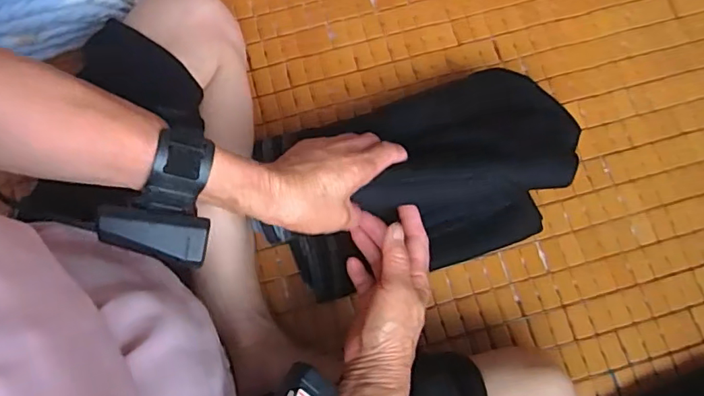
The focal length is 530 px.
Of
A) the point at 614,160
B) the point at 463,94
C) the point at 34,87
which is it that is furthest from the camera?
the point at 614,160

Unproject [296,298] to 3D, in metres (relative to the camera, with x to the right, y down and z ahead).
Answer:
(-0.057, 0.102, 0.539)

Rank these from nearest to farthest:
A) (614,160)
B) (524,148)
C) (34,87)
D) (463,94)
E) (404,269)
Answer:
(34,87), (404,269), (524,148), (463,94), (614,160)

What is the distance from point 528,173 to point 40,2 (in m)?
0.51

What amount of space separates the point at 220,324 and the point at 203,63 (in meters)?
0.24

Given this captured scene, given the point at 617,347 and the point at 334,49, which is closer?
the point at 617,347

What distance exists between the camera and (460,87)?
20.76 inches

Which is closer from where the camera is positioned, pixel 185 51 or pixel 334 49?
pixel 185 51

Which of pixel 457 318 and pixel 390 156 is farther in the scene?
pixel 457 318

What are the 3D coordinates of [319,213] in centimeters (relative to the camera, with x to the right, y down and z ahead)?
(-2.4, 1.1, 39.5)

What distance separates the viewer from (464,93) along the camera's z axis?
1.688ft

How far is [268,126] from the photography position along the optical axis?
0.59 meters

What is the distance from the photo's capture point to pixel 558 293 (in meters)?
0.54

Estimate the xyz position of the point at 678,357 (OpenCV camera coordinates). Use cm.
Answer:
(31.9, 15.6, 51.7)

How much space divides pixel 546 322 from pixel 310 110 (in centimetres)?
33.8

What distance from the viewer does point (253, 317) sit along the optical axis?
0.50 meters

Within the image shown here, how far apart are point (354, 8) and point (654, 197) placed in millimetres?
401

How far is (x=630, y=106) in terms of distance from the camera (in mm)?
601

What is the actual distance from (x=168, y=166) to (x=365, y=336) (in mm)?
186

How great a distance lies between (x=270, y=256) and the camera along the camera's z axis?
55.5 centimetres

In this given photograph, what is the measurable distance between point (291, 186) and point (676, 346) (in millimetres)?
419

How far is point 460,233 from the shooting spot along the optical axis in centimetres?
53.6

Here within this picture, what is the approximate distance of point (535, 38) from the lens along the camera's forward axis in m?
0.63
